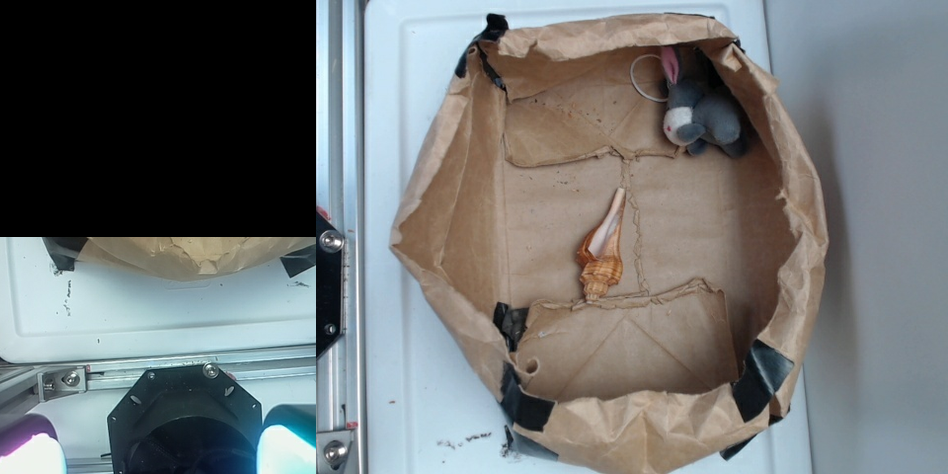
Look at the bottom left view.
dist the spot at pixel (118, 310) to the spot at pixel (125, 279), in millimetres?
roughly 34 millimetres

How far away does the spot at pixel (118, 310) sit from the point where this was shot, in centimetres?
roughly 28.1 centimetres

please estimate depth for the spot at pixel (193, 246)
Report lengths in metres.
roughly 0.259 metres

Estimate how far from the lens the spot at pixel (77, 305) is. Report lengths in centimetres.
roughly 28.0 centimetres

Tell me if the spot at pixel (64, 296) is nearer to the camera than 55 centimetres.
yes

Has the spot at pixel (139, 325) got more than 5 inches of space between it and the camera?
yes

